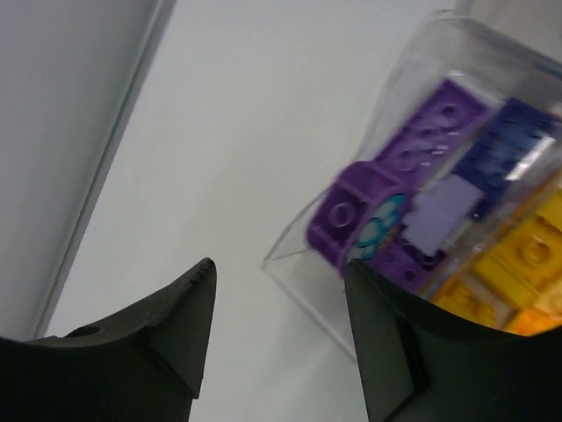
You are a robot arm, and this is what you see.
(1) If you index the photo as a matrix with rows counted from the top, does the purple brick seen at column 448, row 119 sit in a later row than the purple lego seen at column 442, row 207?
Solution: no
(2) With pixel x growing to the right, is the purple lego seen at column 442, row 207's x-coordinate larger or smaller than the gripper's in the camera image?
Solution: larger
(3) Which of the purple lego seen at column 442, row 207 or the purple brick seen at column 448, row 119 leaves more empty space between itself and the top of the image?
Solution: the purple lego
